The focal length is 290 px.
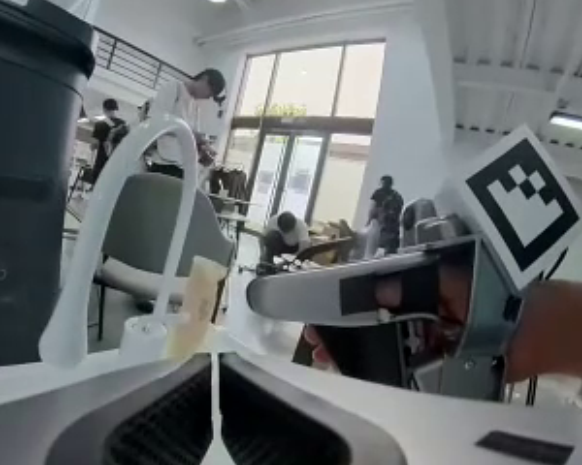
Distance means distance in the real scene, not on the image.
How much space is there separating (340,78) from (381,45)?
91.9cm

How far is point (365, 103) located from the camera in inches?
189.48

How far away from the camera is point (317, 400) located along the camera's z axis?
77 millimetres

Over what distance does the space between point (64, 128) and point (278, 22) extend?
5766 mm

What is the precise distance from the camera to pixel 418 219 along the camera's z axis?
19.8 centimetres

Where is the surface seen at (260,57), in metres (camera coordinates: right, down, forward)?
(-0.505, -3.839, 5.787)

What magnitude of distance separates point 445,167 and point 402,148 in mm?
678

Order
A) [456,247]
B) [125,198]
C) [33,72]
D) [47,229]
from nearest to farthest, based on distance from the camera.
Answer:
[456,247] < [33,72] < [47,229] < [125,198]

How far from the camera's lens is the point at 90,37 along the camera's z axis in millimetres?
367

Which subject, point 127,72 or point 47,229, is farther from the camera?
point 127,72

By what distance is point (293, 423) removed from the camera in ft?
0.238

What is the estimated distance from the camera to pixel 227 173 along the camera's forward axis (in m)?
5.508

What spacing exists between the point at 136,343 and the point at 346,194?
487.8 centimetres

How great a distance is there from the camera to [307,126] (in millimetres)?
5335

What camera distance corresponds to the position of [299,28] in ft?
16.316

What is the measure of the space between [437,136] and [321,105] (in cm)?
212.8

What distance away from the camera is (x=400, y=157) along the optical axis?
4.400 metres

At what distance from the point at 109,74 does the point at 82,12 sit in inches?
55.67

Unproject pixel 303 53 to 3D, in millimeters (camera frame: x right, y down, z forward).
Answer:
(395, -3542, 5331)

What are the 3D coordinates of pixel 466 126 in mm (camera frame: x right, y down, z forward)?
(2579, -1443, 3977)

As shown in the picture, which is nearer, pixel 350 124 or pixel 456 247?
pixel 456 247

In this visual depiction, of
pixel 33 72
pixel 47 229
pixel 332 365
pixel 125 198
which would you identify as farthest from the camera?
pixel 125 198

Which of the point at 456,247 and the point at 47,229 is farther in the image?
the point at 47,229
